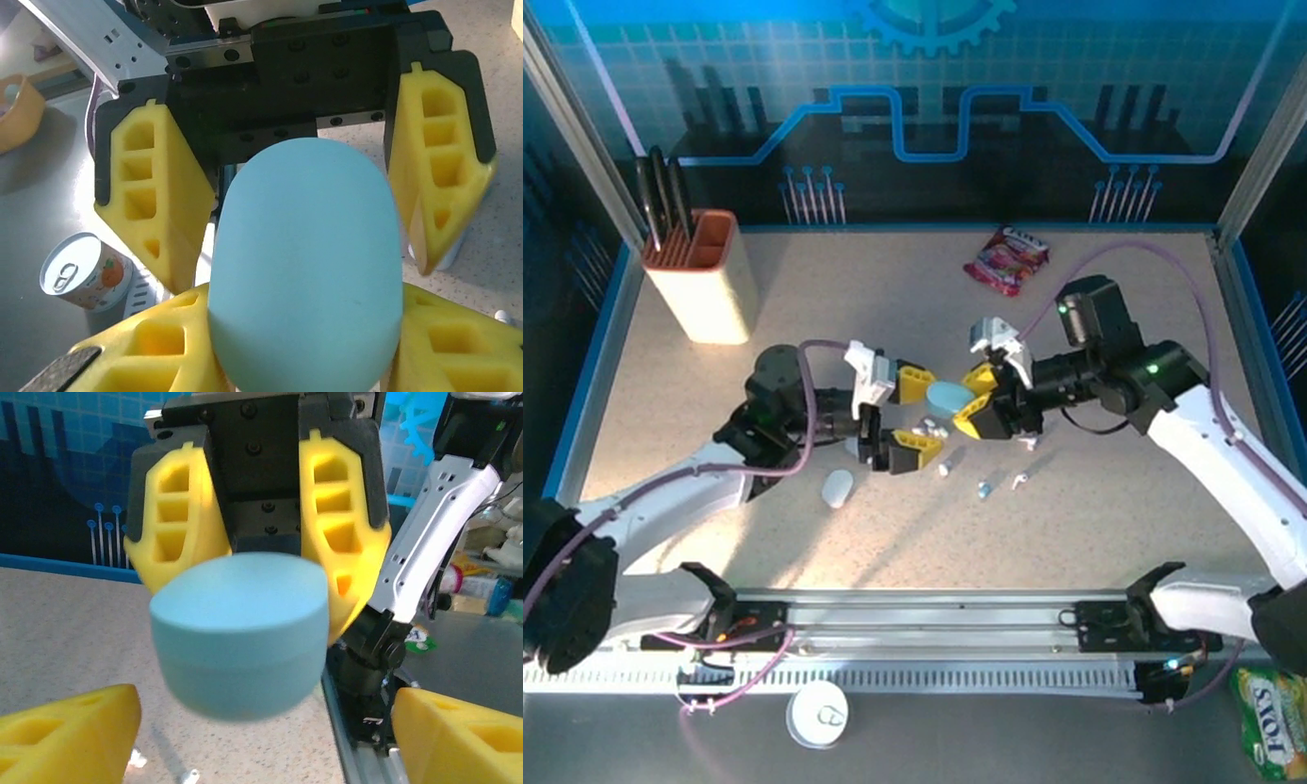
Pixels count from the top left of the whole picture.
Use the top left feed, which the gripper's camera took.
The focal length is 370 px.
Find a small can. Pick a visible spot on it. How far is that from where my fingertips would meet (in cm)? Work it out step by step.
Where the fingertips would meet: pixel (308, 306), depth: about 9.3 cm
Small can: pixel (80, 269), depth: about 40.1 cm
Forward = object depth - fingertip depth = 40.1 - 9.3 = 30.8 cm
Right of the fingertips: about -24.6 cm
Down from the fingertips: about 7.6 cm
Distance = sqrt(forward^2 + right^2 + down^2) = sqrt(30.8^2 + (-24.6)^2 + 7.6^2) = 40.1 cm
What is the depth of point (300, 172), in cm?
8.7
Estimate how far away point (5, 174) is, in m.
0.665
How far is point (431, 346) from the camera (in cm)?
6.8
